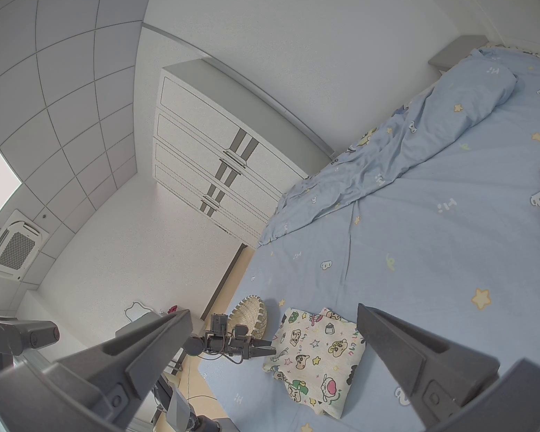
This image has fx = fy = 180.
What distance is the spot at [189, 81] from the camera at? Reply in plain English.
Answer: Relative to the camera, the spot at [189, 81] sits at a depth of 1.160 metres.
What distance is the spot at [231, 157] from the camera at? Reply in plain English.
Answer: Relative to the camera, the spot at [231, 157] sits at a depth of 1.547 metres.
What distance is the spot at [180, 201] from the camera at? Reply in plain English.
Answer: Relative to the camera, the spot at [180, 201] sits at a depth of 3.681 metres.
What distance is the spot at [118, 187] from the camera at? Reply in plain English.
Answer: Relative to the camera, the spot at [118, 187] sits at a depth of 3.052 metres.
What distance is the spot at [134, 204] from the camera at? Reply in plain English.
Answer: Relative to the camera, the spot at [134, 204] sits at a depth of 3.201 metres.
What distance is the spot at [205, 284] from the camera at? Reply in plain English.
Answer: Relative to the camera, the spot at [205, 284] sits at a depth of 3.374 metres.
